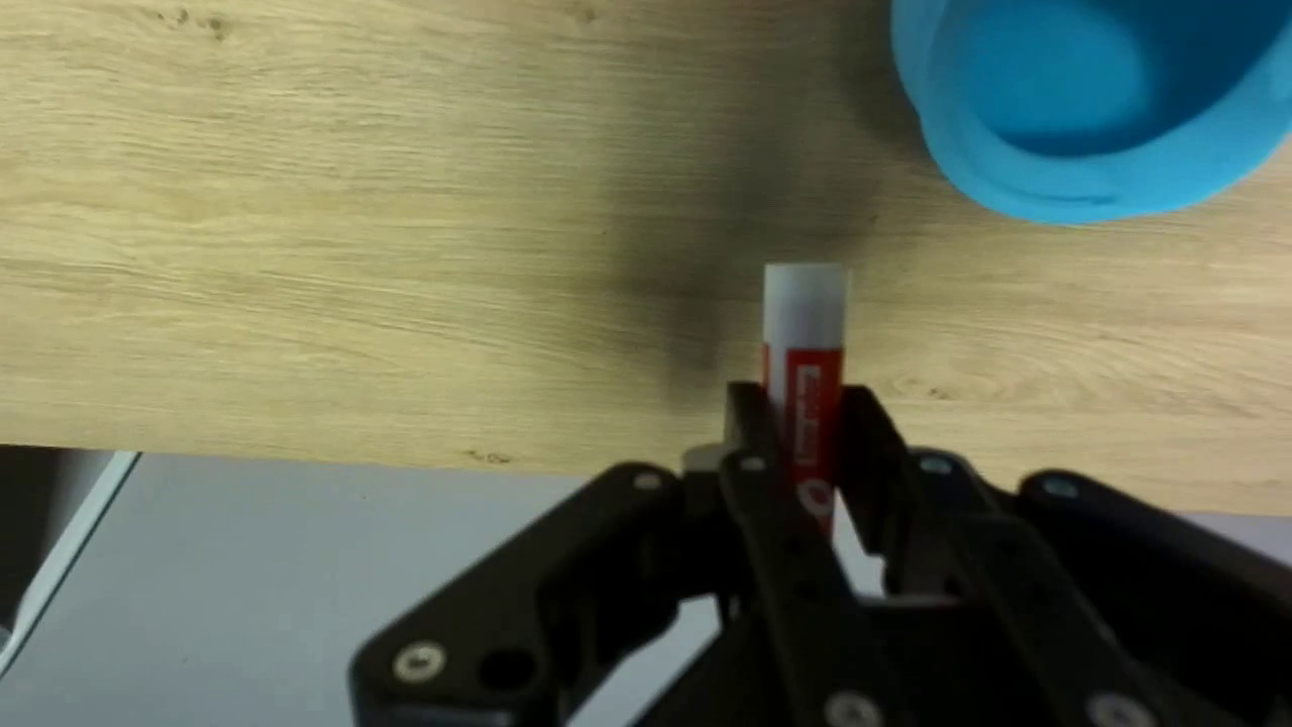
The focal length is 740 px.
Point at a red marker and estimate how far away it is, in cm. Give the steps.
Position in the image: (804, 289)
Opposite edges: (769, 397), (840, 399)
Span in the image = sqrt((840 - 769)^2 + (399 - 397)^2) = 71 px
True span ≈ 1.5 cm
Distance = focal length * true span / span in the image = 740 * 1.5 / 71 = 15.6 cm
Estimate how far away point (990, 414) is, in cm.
38.4
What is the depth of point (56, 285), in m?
0.333
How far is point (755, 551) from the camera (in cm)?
9.6
